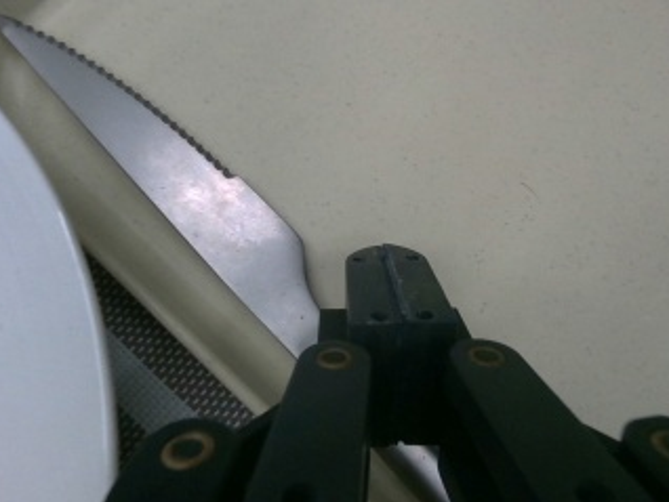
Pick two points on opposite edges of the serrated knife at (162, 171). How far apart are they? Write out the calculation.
Physical size ≈ 1.8 cm
Edge pixels: (143, 190), (195, 141)
Apparent size = √((195 − 143)² + (190 − 141)²) = 71 px
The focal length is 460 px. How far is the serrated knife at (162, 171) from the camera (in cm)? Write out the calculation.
Depth = focal length × physical size / apparent size = 460 × 1.8 / 71 = 11.7 cm
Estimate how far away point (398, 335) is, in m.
0.076
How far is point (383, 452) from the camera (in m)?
0.089
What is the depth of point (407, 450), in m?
0.089
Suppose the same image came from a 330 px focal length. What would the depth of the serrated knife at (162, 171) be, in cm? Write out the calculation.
Depth = focal length × physical size / apparent size = 330 × 1.8 / 71 = 8.4 cm
